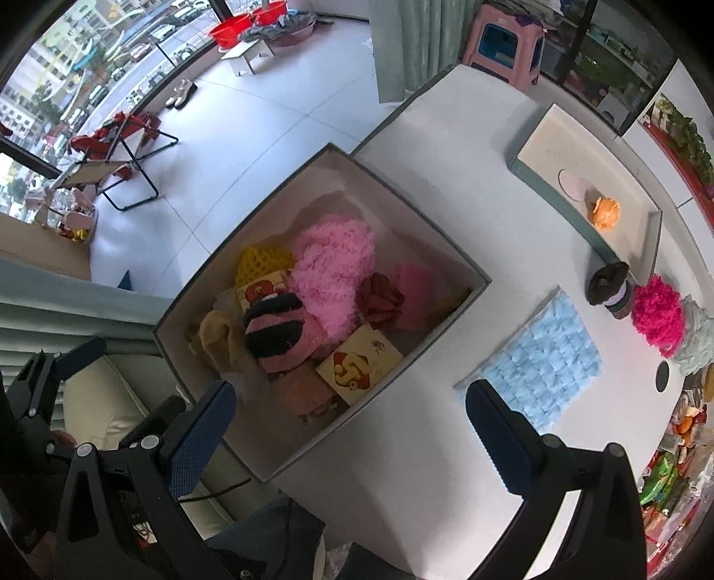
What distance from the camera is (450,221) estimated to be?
31.0 centimetres

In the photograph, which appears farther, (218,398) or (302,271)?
(302,271)

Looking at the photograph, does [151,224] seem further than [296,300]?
Yes

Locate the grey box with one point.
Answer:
(446, 312)

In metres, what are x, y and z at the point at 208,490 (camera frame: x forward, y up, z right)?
(0.511, -0.473, -0.360)

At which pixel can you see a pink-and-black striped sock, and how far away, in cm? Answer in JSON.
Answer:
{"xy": [276, 330], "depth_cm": 21.7}

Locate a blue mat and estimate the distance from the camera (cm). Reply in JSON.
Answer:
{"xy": [542, 353], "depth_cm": 26.6}

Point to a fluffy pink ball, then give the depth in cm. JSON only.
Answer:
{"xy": [332, 272], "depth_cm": 24.8}

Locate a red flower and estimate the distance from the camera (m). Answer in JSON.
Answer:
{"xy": [379, 297], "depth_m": 0.233}

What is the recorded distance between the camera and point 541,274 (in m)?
0.28

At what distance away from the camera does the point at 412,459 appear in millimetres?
279

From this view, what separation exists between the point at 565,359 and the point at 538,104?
0.44 metres

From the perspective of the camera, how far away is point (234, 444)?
22.8cm

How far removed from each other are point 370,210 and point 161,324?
0.901 feet

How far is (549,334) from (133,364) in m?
0.95

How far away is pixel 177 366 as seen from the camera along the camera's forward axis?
0.24m

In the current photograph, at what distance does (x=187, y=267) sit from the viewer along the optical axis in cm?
99.8

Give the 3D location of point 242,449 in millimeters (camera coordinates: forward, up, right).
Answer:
(232, -144, -106)

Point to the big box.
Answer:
[425, 342]

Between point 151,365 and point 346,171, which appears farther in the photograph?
point 151,365

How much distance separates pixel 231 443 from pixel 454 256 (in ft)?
0.89

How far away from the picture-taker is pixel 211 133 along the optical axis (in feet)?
3.63

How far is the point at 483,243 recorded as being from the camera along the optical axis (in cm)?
30.0
